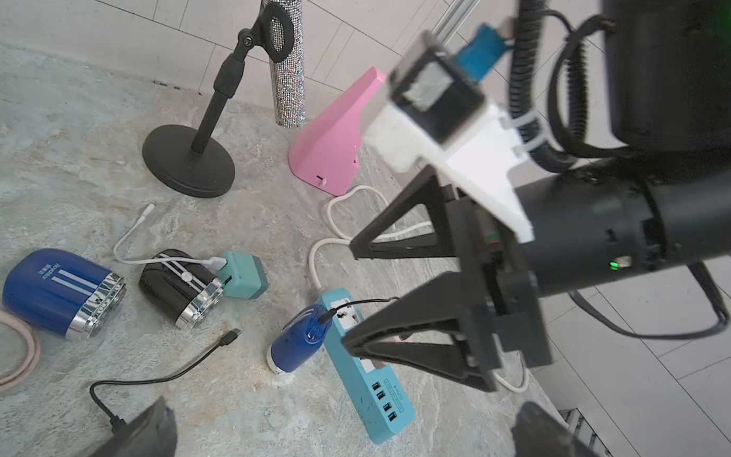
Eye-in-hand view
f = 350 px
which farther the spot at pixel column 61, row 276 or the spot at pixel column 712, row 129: the spot at pixel column 61, row 276
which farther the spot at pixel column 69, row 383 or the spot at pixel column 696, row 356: the spot at pixel column 696, row 356
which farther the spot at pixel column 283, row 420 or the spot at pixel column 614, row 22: the spot at pixel column 283, row 420
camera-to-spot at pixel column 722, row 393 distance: 61.7 centimeters
